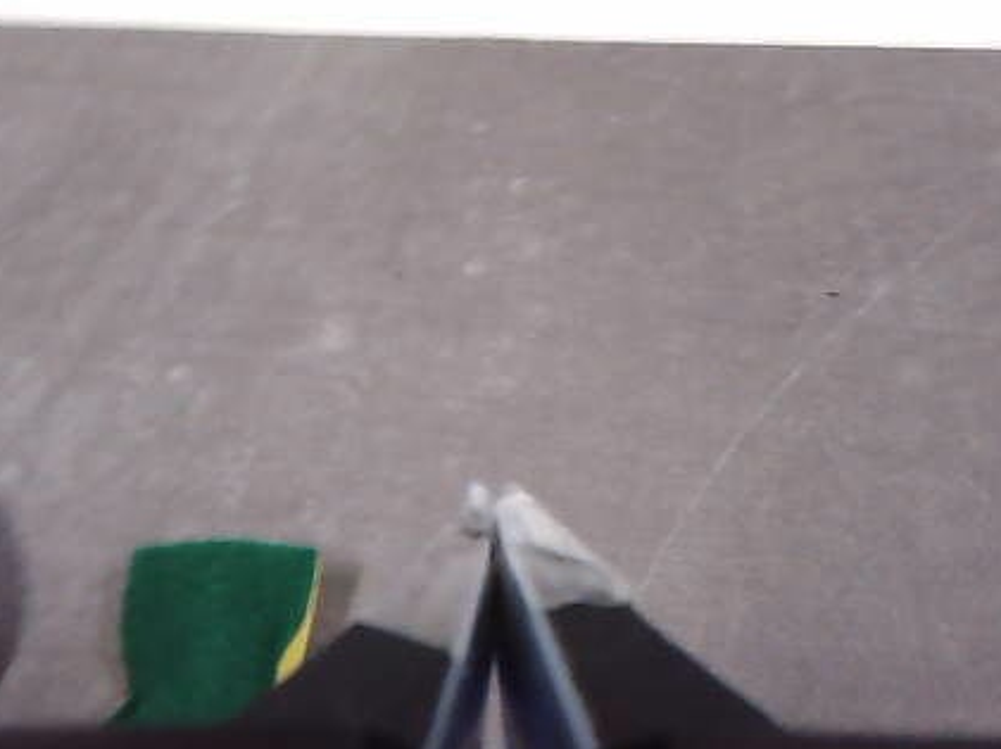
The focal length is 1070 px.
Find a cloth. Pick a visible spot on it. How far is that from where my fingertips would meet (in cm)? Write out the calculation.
Where the fingertips would meet: pixel (495, 522), depth: about 13.4 cm
Cloth: pixel (219, 631), depth: about 35.7 cm
Forward = object depth - fingertip depth = 35.7 - 13.4 = 22.3 cm
Right of the fingertips: about -9.2 cm
Down from the fingertips: about 7.9 cm
Distance = sqrt(forward^2 + right^2 + down^2) = sqrt(22.3^2 + (-9.2)^2 + 7.9^2) = 25.4 cm
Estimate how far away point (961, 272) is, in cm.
55.8
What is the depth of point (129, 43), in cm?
77.8
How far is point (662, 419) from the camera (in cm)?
47.8
